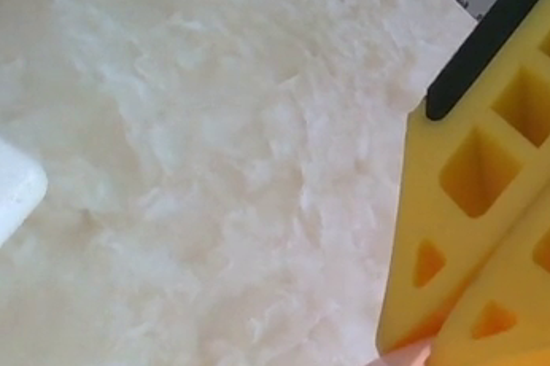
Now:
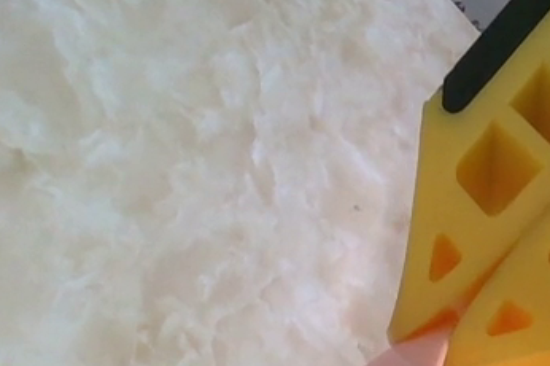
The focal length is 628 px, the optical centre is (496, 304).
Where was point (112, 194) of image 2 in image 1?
[168, 246]
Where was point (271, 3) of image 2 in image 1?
[317, 56]
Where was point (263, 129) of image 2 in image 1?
[310, 176]
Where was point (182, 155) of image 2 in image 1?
[233, 205]
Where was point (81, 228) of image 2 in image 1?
[141, 279]
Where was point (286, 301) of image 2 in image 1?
[334, 340]
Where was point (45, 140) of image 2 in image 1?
[109, 200]
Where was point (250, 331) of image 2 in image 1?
out of view
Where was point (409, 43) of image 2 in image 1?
hidden
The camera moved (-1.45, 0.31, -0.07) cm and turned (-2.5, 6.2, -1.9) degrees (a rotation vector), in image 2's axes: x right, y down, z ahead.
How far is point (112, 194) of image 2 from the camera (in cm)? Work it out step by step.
Match in image 1: (168, 246)
Lens distortion: too large to triangulate
Depth by eye ≈ 28.0 cm
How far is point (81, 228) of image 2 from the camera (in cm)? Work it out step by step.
Match in image 1: (141, 279)
Lens distortion: too large to triangulate
Depth by eye ≈ 26.6 cm
